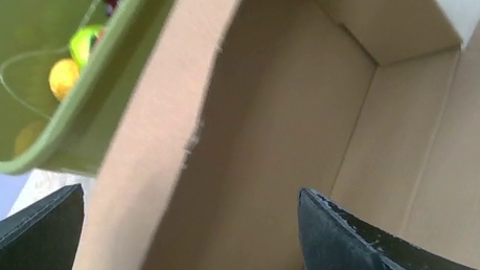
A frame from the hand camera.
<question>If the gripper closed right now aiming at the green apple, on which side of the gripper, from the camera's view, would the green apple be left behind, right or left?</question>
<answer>left</answer>
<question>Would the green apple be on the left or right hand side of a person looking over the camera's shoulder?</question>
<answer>left</answer>
